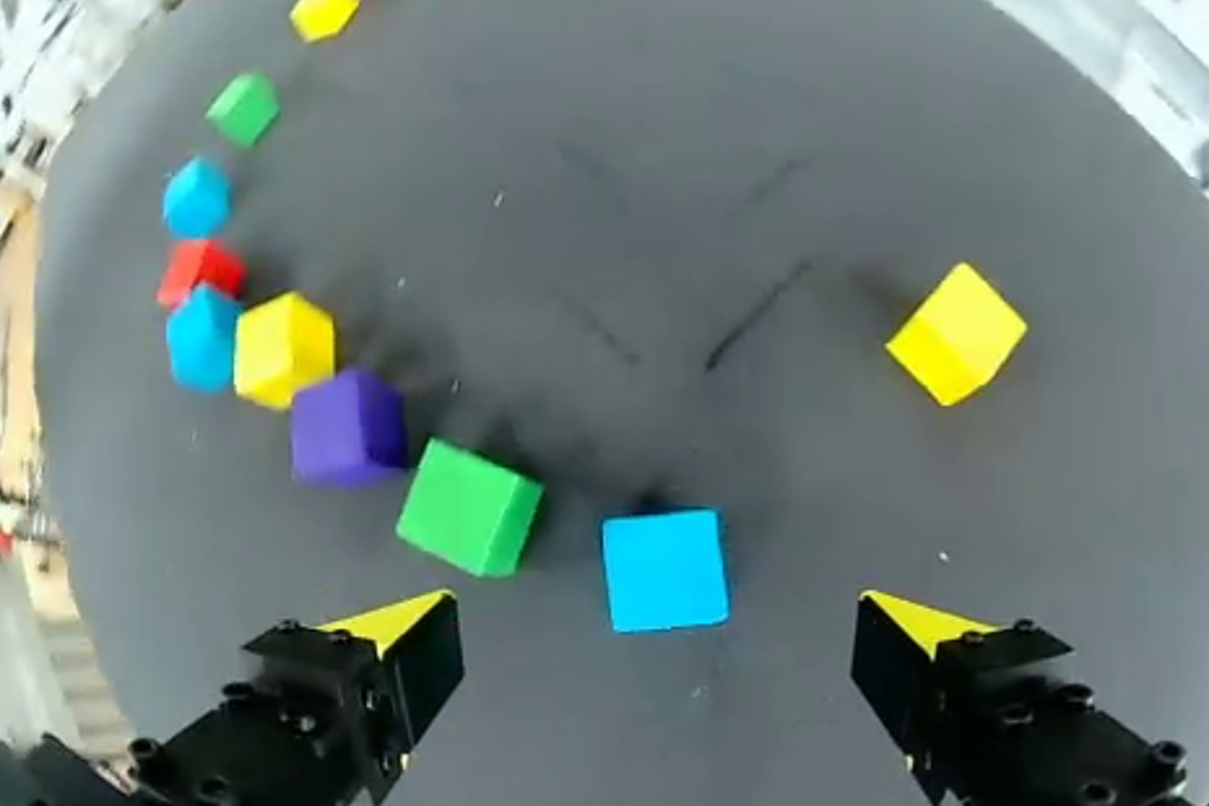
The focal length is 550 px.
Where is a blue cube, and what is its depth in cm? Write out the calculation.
Pixel: (664, 568)
Opposite edges: (603, 578), (722, 565)
Apparent span = sqrt((722 - 603)^2 + (578 - 565)^2) = 120 px
True span ≈ 3.0 cm
Distance from the camera = focal length * true span / apparent span = 550 * 3.0 / 120 = 13.8 cm
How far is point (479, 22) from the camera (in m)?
0.24
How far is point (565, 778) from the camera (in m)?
0.15
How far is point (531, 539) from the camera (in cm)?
16.8
